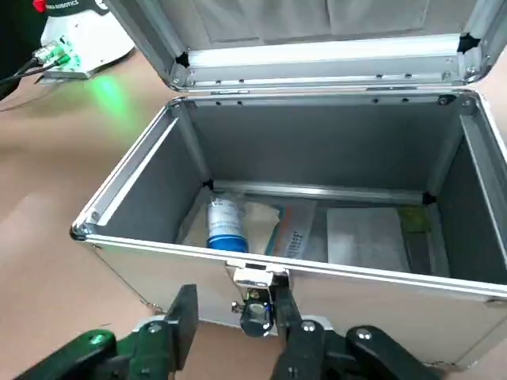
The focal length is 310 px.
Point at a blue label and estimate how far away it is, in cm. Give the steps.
Pixel: (227, 224)
Edge pixels: (207, 223), (242, 223)
Size in pixels = 242 - 207 = 35 px
Actual size ≈ 3.1 cm
Depth = focal length × actual size / size in pixels = 310 × 3.1 / 35 = 27.5 cm
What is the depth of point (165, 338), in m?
0.103
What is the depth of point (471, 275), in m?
0.192
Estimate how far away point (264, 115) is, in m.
0.269
